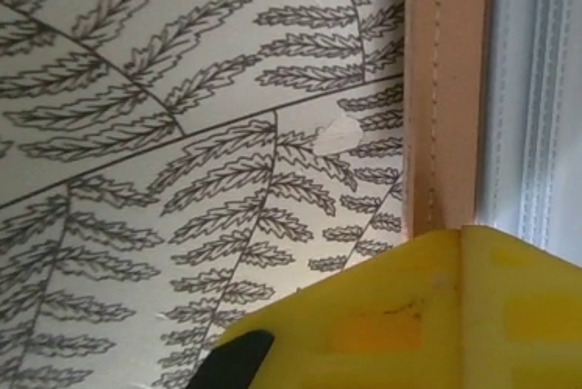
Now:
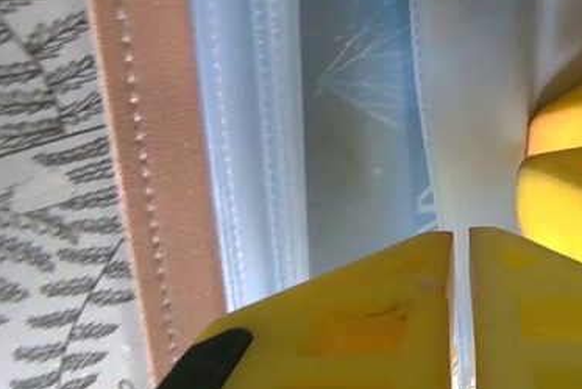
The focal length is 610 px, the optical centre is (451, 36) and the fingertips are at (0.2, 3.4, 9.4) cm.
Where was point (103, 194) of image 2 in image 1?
[383, 144]
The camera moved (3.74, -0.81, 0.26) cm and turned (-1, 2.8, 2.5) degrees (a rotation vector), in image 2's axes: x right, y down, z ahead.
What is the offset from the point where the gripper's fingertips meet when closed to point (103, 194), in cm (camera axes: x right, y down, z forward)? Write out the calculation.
Match in image 1: (383, 144)
Lens distortion: small
Corrected for the turn = (383, 144) rotated by (1, -2.8, -2.5) degrees = (357, 137)
Parallax in x = 357 − 103 = 254 px
Pixels from centre = 357 − 451 = -94 px
Depth = (focal length × move right − pixels from centre × move ahead) ÷ parallax = (610 × 3.74 − (-94) × 0.26) ÷ 254 = (2281.4 − (-24.44)) ÷ 254 = 2305.84 ÷ 254 = 9.1 cm
Right of the camera = (x − centre x) × depth ÷ focal length = (103 − 451) × 9.1 ÷ 610 = -5.2 cm
Down from the camera = (y − centre y) × depth ÷ focal length = (194 − 36) × 9.1 ÷ 610 = 2.4 cm
Offset = (right, down, depth) − fingertips = (-5.2, 2.4, 9.1) − (0.2, 3.4, 9.4) = (-5.4, -1.0, -0.3) cm
If I closed now, would that point be between the fingertips? no
